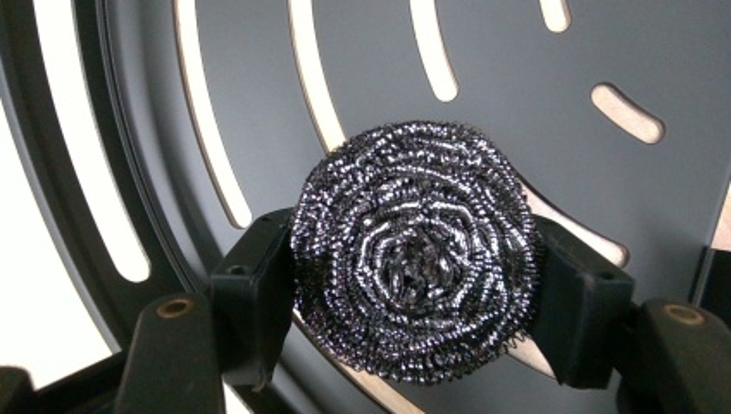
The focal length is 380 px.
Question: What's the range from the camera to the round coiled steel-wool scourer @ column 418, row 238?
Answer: Roughly 6.7 centimetres.

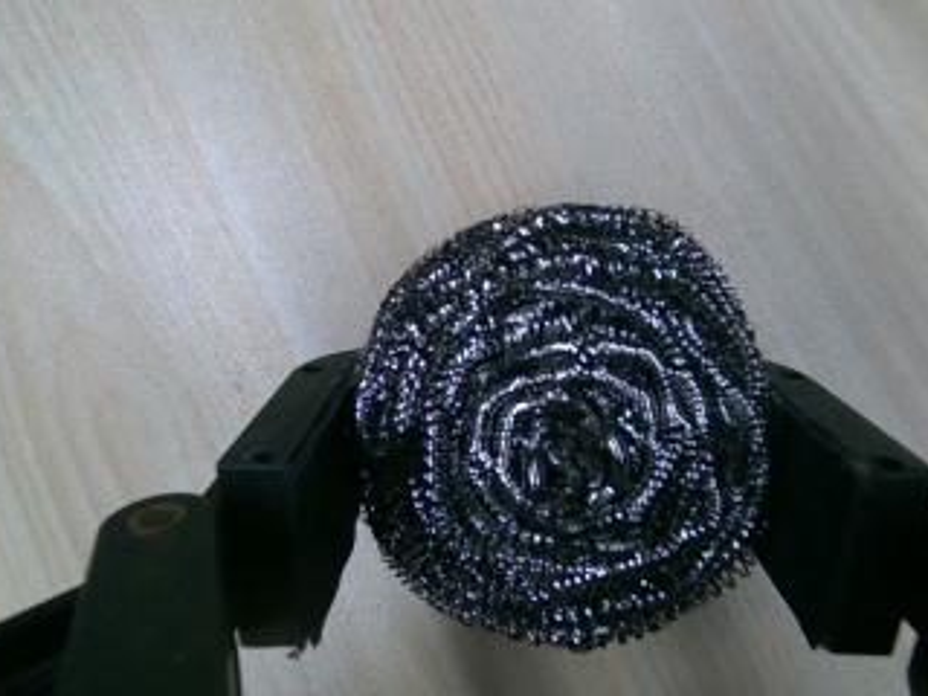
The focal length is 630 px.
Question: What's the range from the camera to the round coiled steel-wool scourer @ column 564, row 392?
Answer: Roughly 7.2 centimetres.

